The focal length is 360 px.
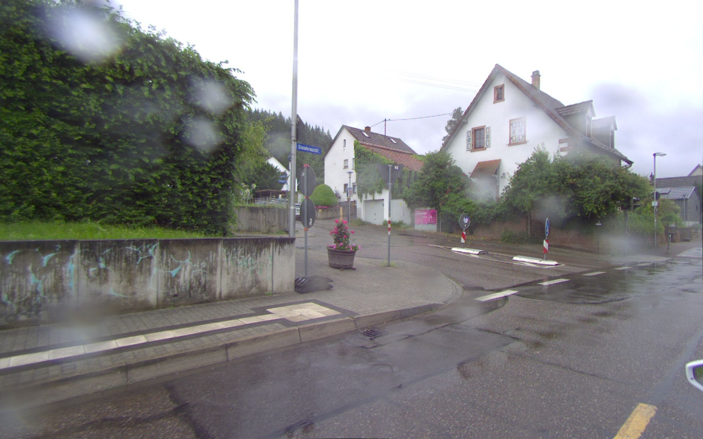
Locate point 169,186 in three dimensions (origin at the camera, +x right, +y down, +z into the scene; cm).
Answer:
(-396, -75, 773)

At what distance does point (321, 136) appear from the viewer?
7759mm

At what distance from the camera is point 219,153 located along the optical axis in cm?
832

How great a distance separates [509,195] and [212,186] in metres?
17.1

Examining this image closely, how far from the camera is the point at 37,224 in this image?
19.8ft

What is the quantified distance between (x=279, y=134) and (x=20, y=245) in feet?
14.7

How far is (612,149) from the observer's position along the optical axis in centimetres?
2624

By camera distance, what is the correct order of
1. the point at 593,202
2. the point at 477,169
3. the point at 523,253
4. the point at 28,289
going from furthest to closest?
the point at 477,169, the point at 593,202, the point at 523,253, the point at 28,289

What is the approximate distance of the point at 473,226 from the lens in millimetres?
24078

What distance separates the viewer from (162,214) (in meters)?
7.78

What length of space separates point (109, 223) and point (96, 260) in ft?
7.49

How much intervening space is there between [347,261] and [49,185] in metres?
6.53

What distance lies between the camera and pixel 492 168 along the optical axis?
943 inches

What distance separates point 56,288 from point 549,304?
14.3m

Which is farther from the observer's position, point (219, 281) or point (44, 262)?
point (219, 281)

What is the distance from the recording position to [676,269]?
11975mm

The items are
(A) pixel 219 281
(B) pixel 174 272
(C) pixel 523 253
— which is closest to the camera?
(B) pixel 174 272

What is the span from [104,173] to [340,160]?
36.0m

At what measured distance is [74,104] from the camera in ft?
21.8

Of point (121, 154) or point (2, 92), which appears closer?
point (2, 92)

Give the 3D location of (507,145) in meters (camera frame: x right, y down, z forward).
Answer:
(10.20, -4.92, 23.95)

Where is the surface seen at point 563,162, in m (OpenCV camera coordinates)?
(10.76, -2.97, 18.55)

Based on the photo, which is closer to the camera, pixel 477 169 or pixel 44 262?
pixel 44 262
